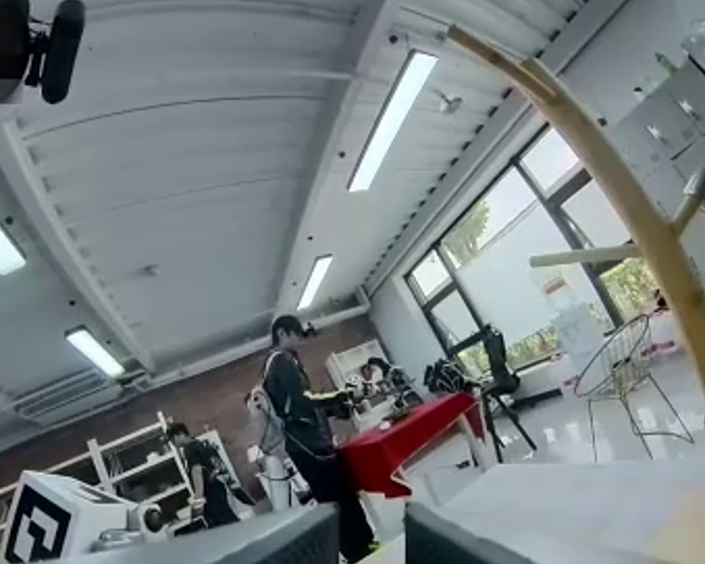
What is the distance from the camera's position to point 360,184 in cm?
259.3

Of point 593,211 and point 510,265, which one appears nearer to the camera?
point 593,211

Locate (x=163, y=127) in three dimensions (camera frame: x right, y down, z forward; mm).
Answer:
(-1154, -994, 1776)

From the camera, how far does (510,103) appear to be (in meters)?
2.849

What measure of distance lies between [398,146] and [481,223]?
1600 millimetres

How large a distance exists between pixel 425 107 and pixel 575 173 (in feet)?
5.445

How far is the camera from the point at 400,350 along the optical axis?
5.050m

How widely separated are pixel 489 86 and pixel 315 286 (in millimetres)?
2860

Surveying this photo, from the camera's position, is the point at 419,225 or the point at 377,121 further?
the point at 419,225

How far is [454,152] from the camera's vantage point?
3450 millimetres

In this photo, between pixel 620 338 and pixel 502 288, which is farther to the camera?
pixel 502 288

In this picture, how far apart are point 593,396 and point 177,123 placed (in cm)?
389.4

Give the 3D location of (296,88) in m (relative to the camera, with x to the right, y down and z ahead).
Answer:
(-0.373, -1.300, 2.015)

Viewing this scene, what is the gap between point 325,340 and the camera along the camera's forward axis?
5131mm

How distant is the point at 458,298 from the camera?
446.5cm

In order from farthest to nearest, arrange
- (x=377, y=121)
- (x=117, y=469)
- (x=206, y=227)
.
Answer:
(x=117, y=469) → (x=206, y=227) → (x=377, y=121)

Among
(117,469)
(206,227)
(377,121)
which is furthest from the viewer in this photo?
(117,469)

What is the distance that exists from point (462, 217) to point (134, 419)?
5.446 meters

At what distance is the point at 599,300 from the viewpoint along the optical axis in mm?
2733

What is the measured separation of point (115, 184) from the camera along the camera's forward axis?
1882 millimetres

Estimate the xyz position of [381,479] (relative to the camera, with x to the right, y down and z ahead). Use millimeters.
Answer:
(133, 923, 1274)

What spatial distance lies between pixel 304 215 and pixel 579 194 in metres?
2.755

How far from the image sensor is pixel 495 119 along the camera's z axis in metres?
3.031
